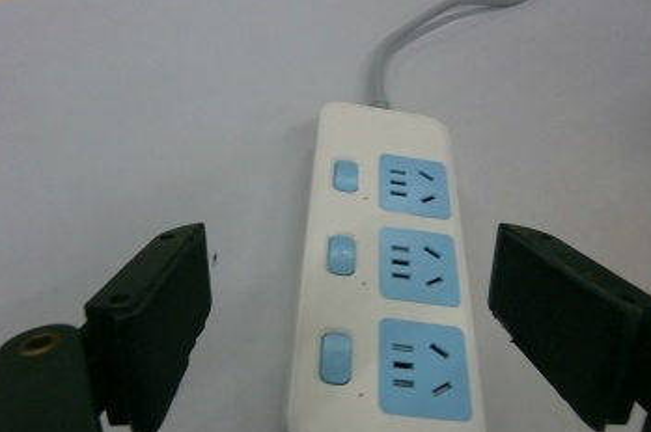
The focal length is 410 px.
The blue switch at pixel (x=336, y=341) lies at roughly 0.15 m from the camera.
The estimate for the length of the blue switch at pixel (x=336, y=341) is 0.02 m.
To grasp the blue switch at pixel (x=336, y=341), the gripper must open about 0.01 m.
